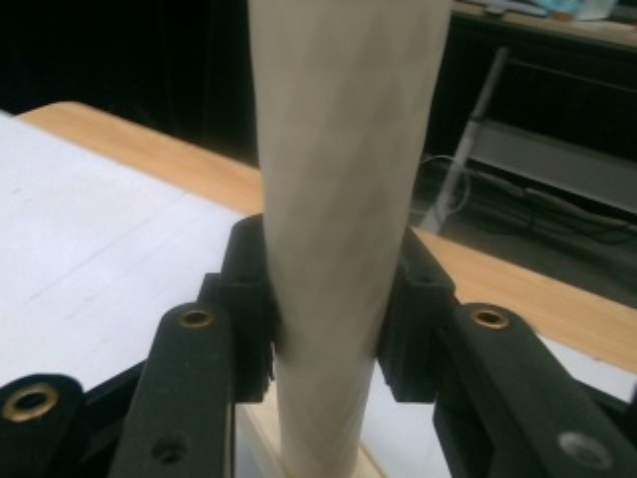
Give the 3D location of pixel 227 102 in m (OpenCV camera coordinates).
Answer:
(-0.313, -0.467, 1.459)

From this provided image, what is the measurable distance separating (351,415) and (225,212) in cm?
27.2

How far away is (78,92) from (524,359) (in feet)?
4.46

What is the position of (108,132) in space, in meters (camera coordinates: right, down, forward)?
(-0.234, -0.118, 0.461)

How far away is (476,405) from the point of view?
62 mm

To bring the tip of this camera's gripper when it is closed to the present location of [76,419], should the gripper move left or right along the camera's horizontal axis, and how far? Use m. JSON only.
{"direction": "left", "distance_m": 0.031}

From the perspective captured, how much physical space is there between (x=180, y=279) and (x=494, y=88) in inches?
53.70

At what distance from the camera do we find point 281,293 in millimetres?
78

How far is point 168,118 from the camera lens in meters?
1.39

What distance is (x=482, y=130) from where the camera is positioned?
1467mm

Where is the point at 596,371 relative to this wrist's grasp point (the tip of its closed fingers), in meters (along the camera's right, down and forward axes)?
(0.170, 0.075, 0.166)

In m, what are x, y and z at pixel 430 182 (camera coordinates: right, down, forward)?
(0.425, -0.218, 1.700)

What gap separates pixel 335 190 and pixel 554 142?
5.146ft

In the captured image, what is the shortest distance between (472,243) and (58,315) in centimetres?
146.3

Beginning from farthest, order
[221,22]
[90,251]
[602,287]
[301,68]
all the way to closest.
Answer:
1. [602,287]
2. [221,22]
3. [90,251]
4. [301,68]

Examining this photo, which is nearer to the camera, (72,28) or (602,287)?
(72,28)

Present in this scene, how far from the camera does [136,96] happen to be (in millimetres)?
1271

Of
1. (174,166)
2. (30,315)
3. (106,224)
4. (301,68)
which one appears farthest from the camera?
(174,166)

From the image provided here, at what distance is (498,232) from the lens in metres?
1.62

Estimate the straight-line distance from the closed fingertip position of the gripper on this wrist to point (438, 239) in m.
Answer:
0.30

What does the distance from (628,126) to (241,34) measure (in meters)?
1.20

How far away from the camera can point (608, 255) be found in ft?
5.28

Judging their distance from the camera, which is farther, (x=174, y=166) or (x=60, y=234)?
(x=174, y=166)

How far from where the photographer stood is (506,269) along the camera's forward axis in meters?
0.38

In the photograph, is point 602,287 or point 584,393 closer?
point 584,393

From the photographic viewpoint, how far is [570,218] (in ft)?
5.81

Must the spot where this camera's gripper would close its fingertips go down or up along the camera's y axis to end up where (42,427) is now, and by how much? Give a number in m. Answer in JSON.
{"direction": "down", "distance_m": 0.017}
